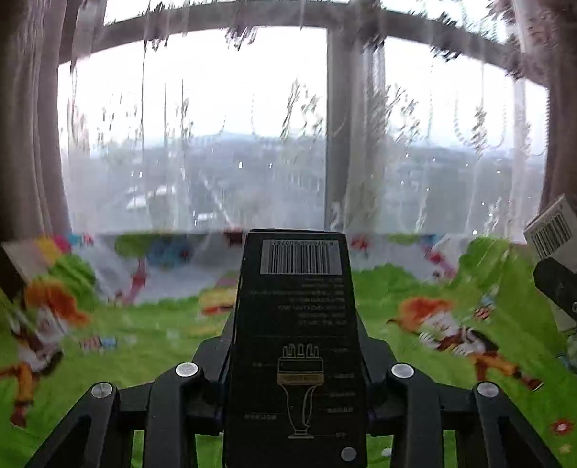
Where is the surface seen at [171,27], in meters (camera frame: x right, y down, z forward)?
(-0.251, -0.441, 0.480)

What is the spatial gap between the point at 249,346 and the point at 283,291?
0.075ft

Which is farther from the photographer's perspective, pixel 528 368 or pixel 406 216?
pixel 406 216

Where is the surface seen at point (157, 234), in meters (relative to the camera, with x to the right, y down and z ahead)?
(-0.282, 0.000, 0.594)

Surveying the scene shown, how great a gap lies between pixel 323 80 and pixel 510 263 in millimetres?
506

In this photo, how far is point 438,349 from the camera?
33.7cm

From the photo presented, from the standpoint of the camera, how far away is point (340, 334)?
88mm

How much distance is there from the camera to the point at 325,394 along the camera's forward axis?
0.07 m

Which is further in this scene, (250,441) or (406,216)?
(406,216)

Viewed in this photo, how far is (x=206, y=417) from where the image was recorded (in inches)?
2.52

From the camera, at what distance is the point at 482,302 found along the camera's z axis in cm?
41.1

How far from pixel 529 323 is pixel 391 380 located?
0.43m

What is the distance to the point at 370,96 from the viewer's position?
56.5cm

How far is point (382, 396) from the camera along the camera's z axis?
7.1cm

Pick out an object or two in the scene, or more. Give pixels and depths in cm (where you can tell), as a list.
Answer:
- bright green cartoon-print sheet [145, 337]: 36.2 cm
- large window [250, 122]
- tall black box [295, 351]: 8.3 cm
- white box [573, 246]

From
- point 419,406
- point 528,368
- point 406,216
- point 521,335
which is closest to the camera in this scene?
point 419,406

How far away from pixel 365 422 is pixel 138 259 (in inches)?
23.11

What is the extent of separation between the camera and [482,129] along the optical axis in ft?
1.92
